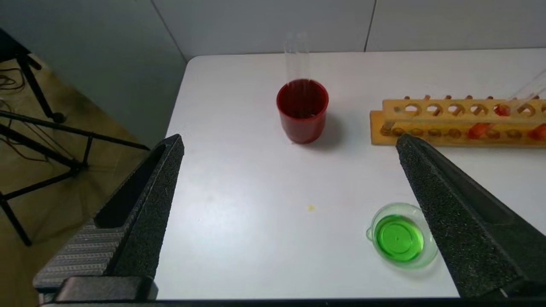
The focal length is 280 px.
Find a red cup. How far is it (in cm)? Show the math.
Position in the image: (302, 96)
Edge pixels: (302, 79), (302, 143)
Apparent size = 143 - 79 = 64 px
Physical size ~ 11.0 cm
Depth = focal length * physical size / apparent size = 280 * 11.0 / 64 = 48.1 cm
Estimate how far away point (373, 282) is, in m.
0.39
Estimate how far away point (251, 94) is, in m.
0.57
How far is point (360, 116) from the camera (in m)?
0.52
